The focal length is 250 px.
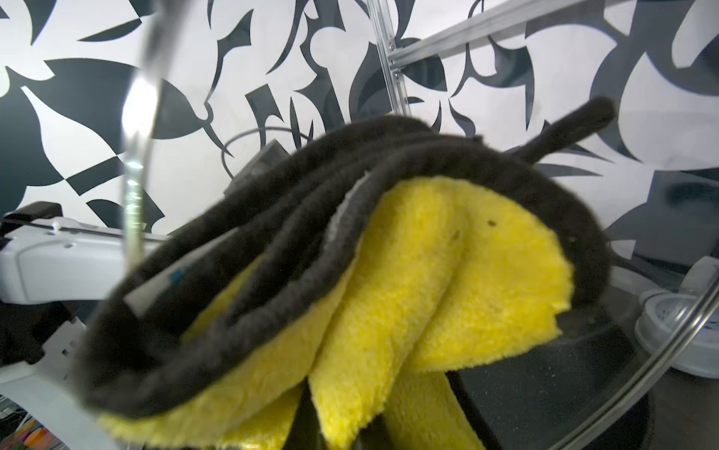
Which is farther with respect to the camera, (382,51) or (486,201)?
(382,51)

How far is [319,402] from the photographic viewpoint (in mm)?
62

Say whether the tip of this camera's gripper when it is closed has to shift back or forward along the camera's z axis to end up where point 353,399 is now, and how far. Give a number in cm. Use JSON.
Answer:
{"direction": "back", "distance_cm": 3.4}

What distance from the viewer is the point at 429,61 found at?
1.826ft

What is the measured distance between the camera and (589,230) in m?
0.058

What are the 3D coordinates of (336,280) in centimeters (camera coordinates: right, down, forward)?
(-0.2, 1.2, 6.3)

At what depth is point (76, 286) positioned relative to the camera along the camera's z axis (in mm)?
219

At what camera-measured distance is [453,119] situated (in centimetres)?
57.5

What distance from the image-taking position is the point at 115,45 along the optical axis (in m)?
0.441

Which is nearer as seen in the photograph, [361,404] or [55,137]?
[361,404]

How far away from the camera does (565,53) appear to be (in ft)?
1.166

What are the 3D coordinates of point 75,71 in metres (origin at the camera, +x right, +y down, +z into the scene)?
(-0.464, -0.249, 0.429)

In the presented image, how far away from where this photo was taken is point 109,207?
50.6 centimetres

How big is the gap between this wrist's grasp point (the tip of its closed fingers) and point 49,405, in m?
0.388

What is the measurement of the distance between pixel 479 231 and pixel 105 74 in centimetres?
65.2

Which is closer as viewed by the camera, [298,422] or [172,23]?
[298,422]

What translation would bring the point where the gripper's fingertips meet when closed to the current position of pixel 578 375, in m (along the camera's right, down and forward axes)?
(0.301, 0.131, 0.235)

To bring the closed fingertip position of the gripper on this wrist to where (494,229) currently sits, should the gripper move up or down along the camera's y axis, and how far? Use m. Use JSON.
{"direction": "up", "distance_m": 0.050}

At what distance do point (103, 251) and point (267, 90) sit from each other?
465 millimetres

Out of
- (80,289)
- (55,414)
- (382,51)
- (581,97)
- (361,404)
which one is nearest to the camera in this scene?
(361,404)

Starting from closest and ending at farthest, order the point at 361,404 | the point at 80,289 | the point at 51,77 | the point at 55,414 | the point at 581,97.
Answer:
the point at 361,404
the point at 80,289
the point at 55,414
the point at 581,97
the point at 51,77

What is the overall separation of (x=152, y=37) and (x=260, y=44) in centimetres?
19.2

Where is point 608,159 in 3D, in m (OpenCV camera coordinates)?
(0.387, -0.093, 0.370)

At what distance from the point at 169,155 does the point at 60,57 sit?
0.638 feet

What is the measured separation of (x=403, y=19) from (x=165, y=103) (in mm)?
533

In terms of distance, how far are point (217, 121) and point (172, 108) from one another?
0.267ft

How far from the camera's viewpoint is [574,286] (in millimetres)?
62
